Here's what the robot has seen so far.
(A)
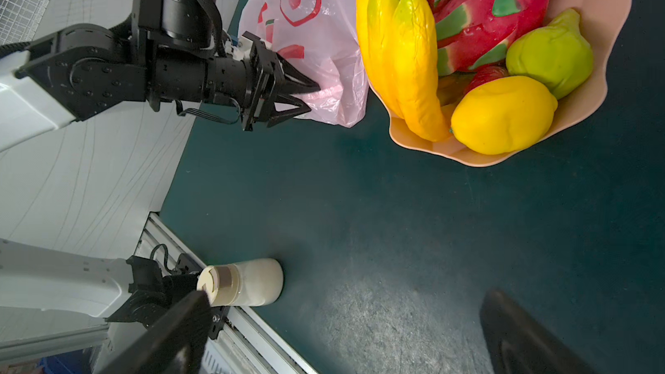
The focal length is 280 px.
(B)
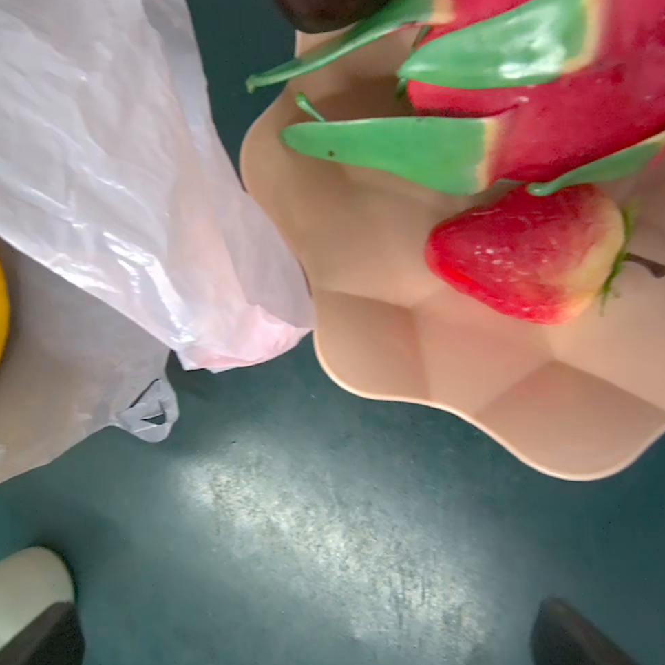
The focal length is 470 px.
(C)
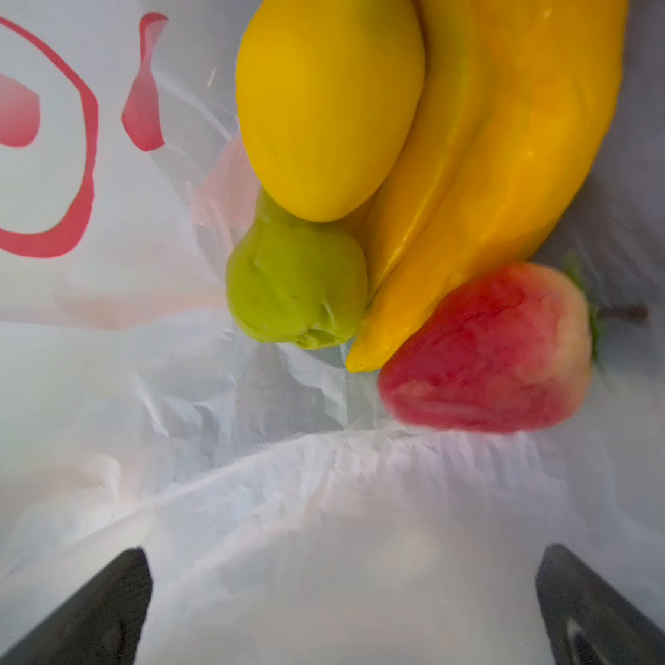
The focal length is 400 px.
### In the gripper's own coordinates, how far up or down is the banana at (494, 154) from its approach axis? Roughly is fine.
Up 8 cm.

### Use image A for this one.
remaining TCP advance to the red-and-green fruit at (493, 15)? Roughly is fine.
~23 cm.

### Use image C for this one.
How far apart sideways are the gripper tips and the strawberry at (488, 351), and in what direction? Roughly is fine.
Right 5 cm.

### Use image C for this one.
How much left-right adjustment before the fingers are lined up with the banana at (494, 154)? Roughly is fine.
Right 5 cm.

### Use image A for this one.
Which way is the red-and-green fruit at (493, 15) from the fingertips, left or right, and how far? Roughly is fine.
Right 15 cm.

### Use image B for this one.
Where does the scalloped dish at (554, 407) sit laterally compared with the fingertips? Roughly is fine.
Right 10 cm.

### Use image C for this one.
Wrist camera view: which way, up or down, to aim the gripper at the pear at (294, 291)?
Up.

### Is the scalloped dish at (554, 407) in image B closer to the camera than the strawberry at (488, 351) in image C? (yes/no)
No.

